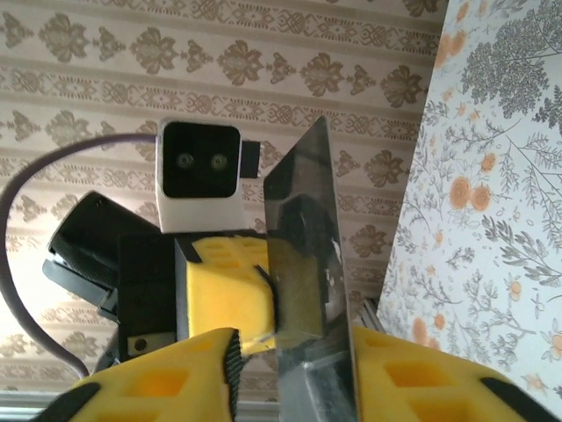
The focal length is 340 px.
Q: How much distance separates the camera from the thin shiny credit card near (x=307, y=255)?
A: 3.6 inches
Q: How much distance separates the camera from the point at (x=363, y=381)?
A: 2.7 inches
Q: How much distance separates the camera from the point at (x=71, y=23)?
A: 20.1 inches
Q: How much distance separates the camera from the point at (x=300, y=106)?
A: 22.6 inches
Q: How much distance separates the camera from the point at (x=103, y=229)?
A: 9.2 inches
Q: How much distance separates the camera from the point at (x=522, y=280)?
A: 12.1 inches
